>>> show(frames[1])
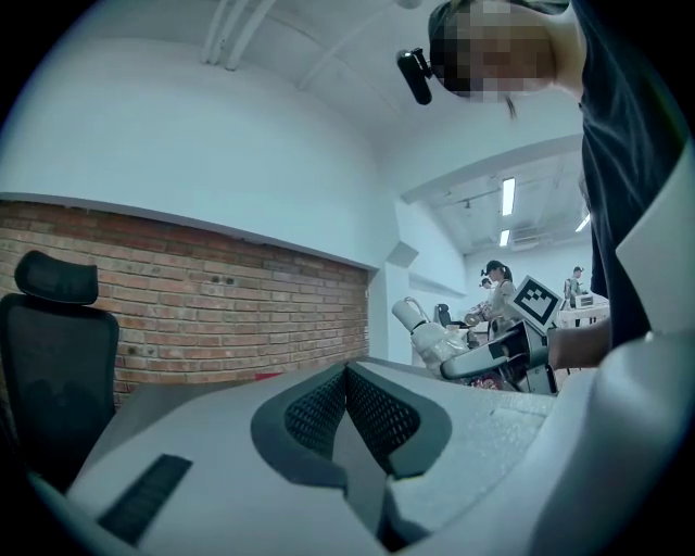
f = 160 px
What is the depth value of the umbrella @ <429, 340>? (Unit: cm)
About 22 cm.
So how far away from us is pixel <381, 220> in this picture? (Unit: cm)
About 143 cm.
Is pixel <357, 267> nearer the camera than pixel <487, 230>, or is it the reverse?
Pixel <357, 267>.
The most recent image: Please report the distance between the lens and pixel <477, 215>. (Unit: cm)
About 304 cm.
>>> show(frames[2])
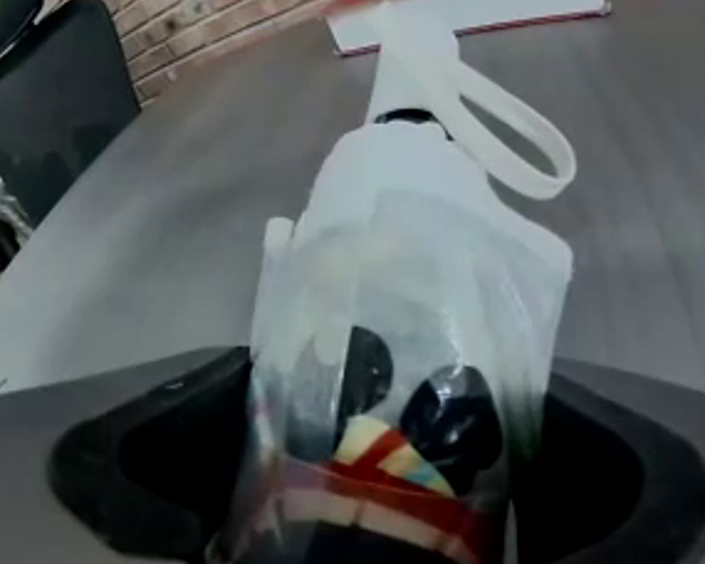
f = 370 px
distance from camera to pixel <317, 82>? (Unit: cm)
About 34 cm.
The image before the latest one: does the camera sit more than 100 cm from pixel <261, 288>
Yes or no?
No.
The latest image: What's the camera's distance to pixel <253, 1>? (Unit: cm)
About 62 cm.
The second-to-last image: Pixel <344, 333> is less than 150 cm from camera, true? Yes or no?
Yes.
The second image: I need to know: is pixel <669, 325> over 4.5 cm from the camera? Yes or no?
Yes.
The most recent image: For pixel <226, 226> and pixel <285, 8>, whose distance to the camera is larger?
Pixel <285, 8>.
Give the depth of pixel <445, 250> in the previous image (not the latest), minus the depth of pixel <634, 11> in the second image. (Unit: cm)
308 cm.
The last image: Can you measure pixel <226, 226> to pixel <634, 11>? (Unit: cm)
About 36 cm.
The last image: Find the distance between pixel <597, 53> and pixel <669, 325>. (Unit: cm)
About 20 cm.
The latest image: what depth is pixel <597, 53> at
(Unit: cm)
About 19 cm.
